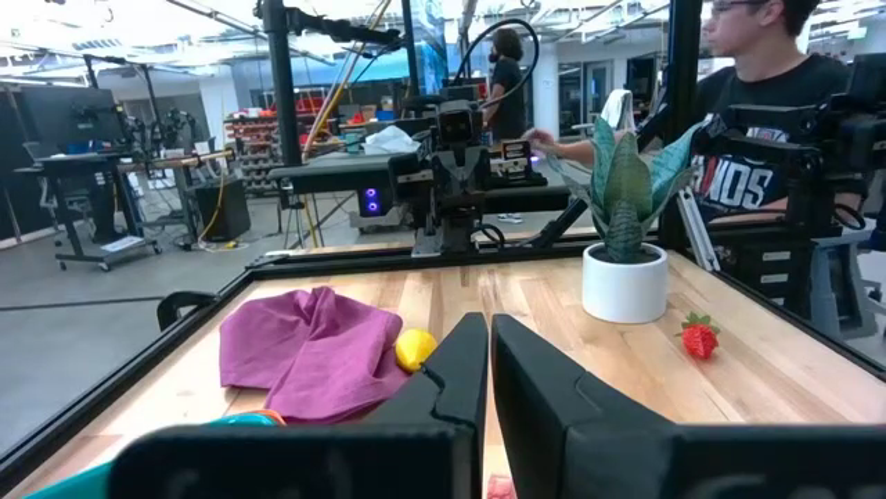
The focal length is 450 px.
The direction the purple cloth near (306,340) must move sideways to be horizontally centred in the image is right.
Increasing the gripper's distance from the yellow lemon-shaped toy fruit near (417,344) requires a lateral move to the right.
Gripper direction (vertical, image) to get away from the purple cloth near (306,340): up.
